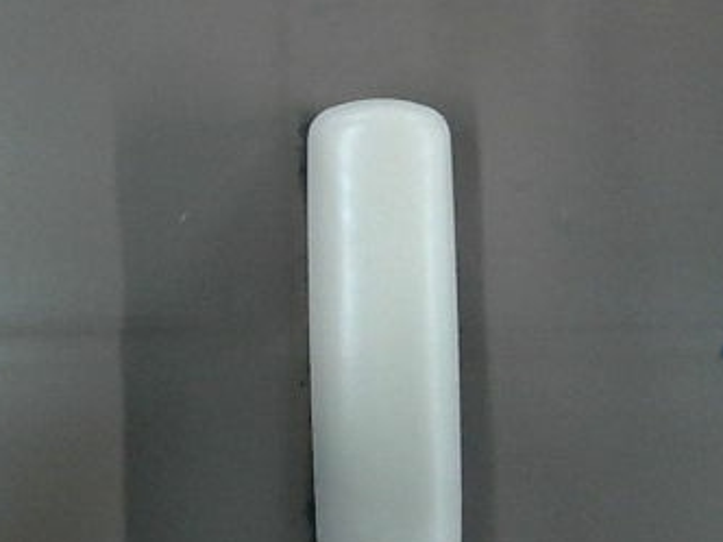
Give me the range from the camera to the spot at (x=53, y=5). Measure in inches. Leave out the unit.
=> 11.2
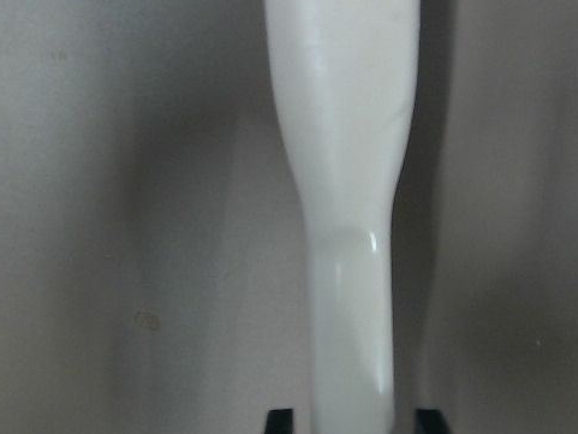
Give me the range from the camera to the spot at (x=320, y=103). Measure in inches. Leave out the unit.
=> 5.6
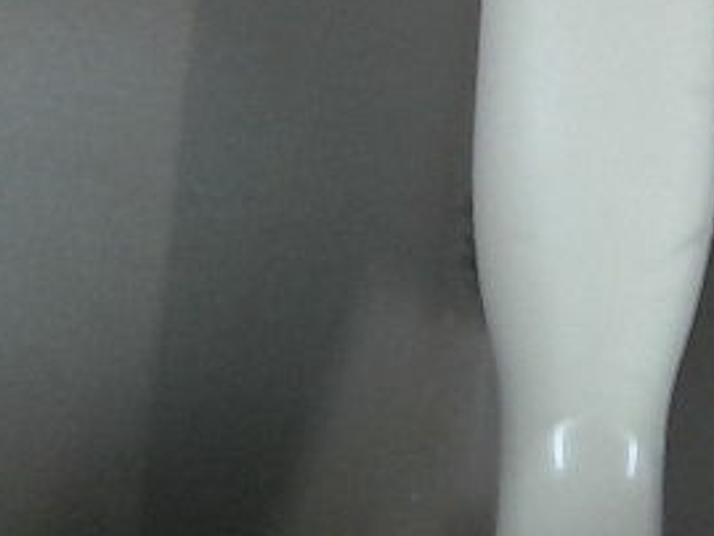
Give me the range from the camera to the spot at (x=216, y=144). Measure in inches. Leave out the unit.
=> 8.4
